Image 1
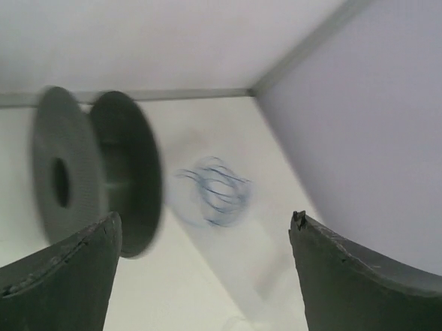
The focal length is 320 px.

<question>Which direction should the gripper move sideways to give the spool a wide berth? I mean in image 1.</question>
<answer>Right</answer>
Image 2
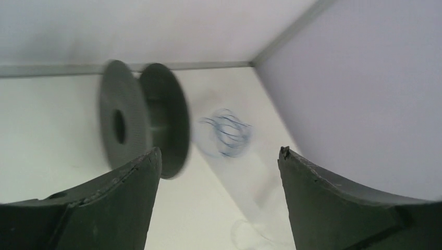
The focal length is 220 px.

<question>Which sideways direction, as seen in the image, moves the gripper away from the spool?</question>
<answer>Right</answer>
